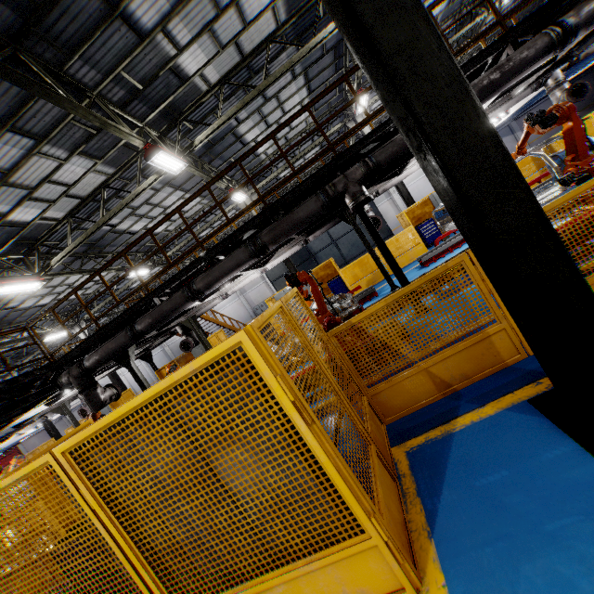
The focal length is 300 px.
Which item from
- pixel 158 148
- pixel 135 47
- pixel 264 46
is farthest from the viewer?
pixel 264 46

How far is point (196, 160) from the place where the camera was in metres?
12.9

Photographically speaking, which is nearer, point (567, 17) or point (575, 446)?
point (575, 446)

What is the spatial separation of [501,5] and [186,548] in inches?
846

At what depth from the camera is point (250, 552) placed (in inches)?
90.7

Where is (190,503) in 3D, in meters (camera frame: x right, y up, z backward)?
(-0.83, -1.61, -2.31)

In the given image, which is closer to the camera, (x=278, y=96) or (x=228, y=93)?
(x=228, y=93)

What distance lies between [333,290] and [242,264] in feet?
30.7

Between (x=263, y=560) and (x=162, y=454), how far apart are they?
1.13m

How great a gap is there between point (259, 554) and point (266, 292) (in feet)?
106

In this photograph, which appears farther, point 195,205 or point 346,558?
point 195,205

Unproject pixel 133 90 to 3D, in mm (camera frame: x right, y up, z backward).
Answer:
(-4559, 5747, -8266)

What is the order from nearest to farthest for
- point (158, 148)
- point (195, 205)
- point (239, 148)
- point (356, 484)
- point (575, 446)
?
point (356, 484)
point (575, 446)
point (158, 148)
point (239, 148)
point (195, 205)

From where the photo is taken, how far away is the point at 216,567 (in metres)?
2.38

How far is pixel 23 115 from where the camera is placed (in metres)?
7.15

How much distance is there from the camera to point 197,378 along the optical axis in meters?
2.24

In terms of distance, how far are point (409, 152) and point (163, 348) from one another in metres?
37.8

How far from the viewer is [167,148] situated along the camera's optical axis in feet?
33.9

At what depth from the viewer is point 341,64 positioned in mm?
13133

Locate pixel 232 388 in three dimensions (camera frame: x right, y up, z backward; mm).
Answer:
(-479, -679, -2207)

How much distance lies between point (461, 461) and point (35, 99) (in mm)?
10642

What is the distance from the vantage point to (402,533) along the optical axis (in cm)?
241

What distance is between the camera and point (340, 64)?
43.0ft
